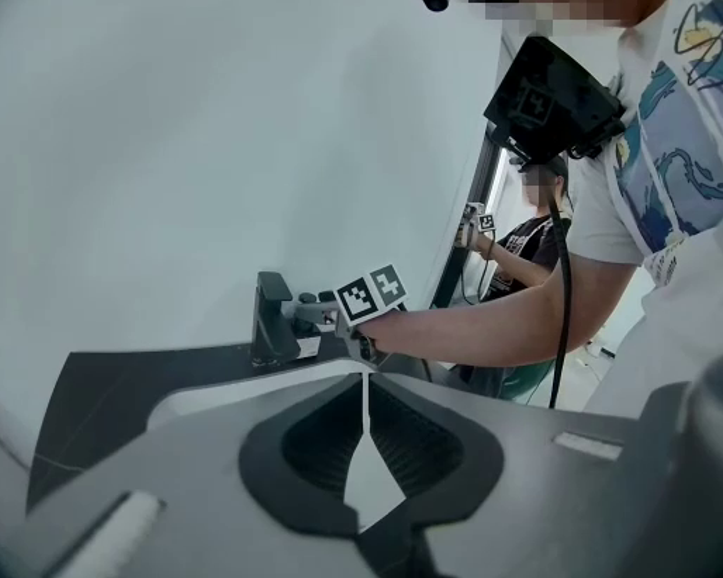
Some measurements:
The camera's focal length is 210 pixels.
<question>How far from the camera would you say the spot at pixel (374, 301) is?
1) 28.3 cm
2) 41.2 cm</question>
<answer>1)</answer>
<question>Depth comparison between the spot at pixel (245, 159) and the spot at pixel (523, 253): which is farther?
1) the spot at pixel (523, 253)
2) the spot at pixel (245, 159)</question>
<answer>1)</answer>
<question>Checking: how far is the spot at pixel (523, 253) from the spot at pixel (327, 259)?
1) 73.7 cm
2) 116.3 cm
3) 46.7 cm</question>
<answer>1)</answer>
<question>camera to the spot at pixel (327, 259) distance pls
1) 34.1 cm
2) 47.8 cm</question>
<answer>2)</answer>
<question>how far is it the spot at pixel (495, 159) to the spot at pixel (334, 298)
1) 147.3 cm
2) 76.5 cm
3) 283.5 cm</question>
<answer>1)</answer>
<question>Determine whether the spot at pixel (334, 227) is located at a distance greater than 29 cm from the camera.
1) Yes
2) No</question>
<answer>1)</answer>
